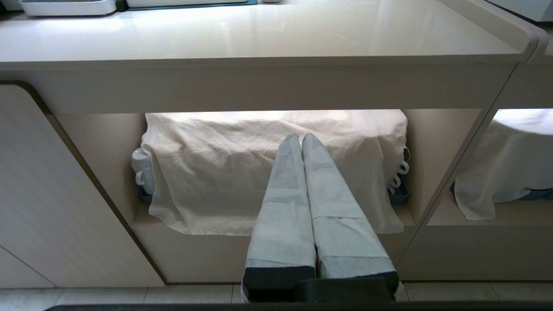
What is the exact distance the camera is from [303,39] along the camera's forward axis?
49.6 centimetres

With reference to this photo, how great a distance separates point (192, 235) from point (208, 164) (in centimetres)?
20.9

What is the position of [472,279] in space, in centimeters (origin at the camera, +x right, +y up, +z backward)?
(73.5, -45.1, -104.7)

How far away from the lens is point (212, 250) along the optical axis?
0.880 metres

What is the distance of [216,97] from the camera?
1.646 ft

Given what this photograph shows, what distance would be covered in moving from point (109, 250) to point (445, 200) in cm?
104.4

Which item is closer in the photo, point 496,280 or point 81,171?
point 81,171

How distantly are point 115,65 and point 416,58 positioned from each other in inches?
19.08

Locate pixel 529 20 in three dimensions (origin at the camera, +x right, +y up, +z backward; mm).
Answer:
(476, 262, -526)

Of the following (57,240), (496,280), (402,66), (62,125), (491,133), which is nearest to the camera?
(402,66)

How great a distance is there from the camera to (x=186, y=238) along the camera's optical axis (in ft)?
2.746

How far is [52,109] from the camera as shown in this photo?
0.529 m

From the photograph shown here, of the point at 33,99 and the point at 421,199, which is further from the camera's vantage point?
the point at 421,199

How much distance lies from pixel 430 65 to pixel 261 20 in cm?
33.4

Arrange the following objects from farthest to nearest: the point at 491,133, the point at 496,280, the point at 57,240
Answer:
the point at 496,280
the point at 57,240
the point at 491,133

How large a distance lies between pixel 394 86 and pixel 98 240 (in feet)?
2.911

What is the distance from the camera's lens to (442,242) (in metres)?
0.853

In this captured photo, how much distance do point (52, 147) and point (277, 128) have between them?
0.514 metres

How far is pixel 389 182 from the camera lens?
800 mm

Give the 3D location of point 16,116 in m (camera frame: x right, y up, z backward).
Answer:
(-0.487, 0.081, -0.525)

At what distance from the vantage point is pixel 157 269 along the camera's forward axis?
97.0 centimetres

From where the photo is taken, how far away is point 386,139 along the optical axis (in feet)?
2.438

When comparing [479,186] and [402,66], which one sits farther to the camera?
[479,186]
